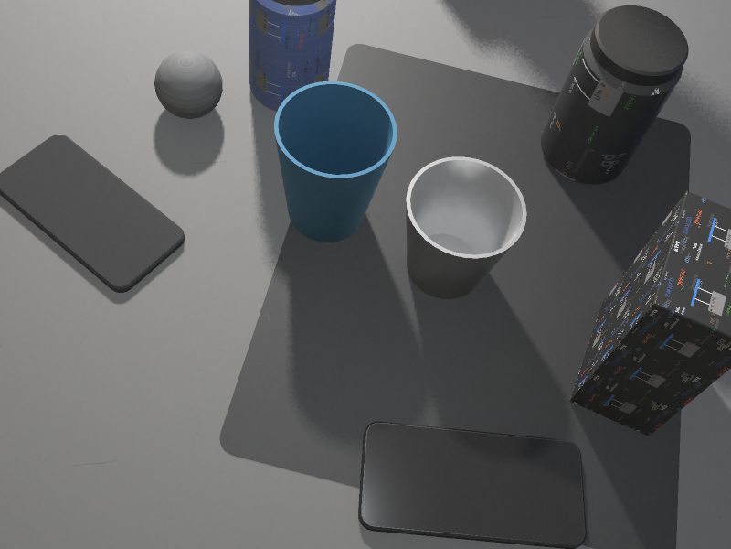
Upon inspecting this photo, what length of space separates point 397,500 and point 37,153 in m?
0.40

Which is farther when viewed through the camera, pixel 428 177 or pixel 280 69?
pixel 280 69

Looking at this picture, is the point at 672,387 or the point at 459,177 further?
the point at 459,177

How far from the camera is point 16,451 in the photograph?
0.58 meters

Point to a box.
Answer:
[663,322]

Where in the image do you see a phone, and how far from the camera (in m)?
(471,486), 0.595 m

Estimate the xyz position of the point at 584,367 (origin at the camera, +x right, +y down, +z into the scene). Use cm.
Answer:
(16.6, 7.0, 64.3)

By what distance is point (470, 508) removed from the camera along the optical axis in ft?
1.93

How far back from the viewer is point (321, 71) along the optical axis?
2.360 feet

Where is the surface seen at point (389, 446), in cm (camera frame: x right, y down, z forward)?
(1.7, 12.2, 60.2)

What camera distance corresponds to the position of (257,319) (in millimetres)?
650

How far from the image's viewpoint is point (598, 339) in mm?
632

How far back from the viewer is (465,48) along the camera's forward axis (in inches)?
32.18

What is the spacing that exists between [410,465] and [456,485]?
0.04 metres

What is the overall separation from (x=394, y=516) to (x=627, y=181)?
0.37 m

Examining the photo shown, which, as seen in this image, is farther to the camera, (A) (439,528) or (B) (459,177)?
(B) (459,177)

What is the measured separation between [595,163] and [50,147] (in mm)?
454

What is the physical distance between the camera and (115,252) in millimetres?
656

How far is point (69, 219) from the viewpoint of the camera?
2.186ft

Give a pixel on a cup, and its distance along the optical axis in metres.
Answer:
[334,145], 0.685 metres
